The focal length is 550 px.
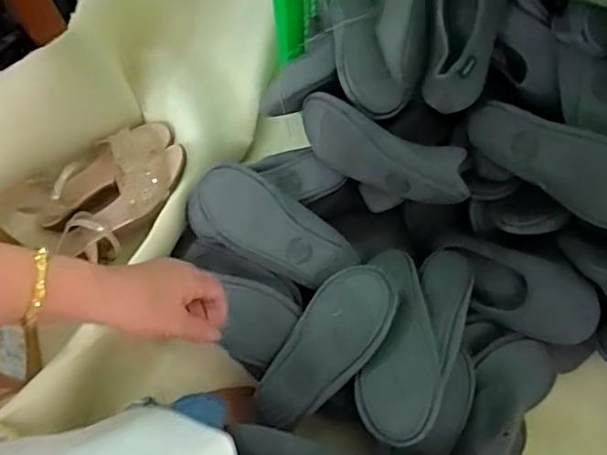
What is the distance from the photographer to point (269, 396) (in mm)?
678

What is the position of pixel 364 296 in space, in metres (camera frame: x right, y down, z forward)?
(0.072, 0.081, 0.650)

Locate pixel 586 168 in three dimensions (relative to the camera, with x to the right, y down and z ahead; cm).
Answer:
(32.3, -6.7, 62.9)

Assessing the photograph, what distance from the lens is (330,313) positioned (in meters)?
0.659

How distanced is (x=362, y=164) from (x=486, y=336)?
0.289 m

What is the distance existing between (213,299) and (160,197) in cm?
33.5

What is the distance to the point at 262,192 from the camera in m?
0.721

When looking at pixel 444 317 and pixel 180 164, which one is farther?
pixel 180 164

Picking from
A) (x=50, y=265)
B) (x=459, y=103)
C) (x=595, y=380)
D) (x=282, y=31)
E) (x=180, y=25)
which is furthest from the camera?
(x=180, y=25)

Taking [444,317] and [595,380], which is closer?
[444,317]

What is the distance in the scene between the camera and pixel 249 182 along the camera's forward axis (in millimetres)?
722

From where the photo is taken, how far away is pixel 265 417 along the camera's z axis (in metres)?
0.676

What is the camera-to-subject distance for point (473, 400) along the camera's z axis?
2.301 feet

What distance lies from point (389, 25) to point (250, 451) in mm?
529

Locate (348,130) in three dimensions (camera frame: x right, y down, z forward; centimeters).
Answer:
(5.7, -12.3, 69.8)

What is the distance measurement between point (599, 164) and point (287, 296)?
15.60 inches

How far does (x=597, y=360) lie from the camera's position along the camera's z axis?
31.82 inches

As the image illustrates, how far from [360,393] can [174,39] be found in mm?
714

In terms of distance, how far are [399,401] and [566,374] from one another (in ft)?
1.063

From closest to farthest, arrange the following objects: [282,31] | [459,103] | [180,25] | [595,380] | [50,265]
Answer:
1. [50,265]
2. [459,103]
3. [282,31]
4. [595,380]
5. [180,25]

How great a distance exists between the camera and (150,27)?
0.980 meters

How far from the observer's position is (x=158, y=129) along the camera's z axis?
86.0 centimetres

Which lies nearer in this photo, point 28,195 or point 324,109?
point 324,109
